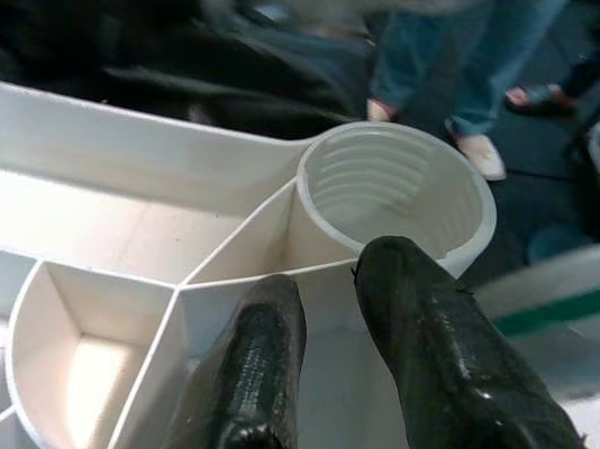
Operator: Estimate depth: pixel (338, 441).
A) 6.5 in
B) 2.7 in
C) 4.2 in
Robot: C)
Operator: Is it more than 2 in from the camera to pixel (135, 350)?
A) No
B) Yes
Robot: B)
Operator: I want the one farther from the camera, pixel (123, 437) or pixel (197, 161).
A) pixel (197, 161)
B) pixel (123, 437)
Robot: A)
Operator: Taking 2.5 in as the threshold, is pixel (109, 124) beyond it from the camera?
A) No
B) Yes
Robot: B)
Operator: Estimate the distance that separates pixel (109, 124) and pixel (123, 437).
A) 4.0 in
B) 2.5 in
Robot: A)
Operator: Checking: how far is pixel (430, 386) from my camera right now?
A) 4.6 in
B) 2.4 in
Robot: B)
Operator: In this image, is pixel (66, 301) over 8.6 in away from the camera?
A) No
B) Yes
Robot: A)
Operator: What's the length of the vector from pixel (135, 350) to pixel (430, 386)?
A) 1.8 in
B) 3.5 in
Robot: B)
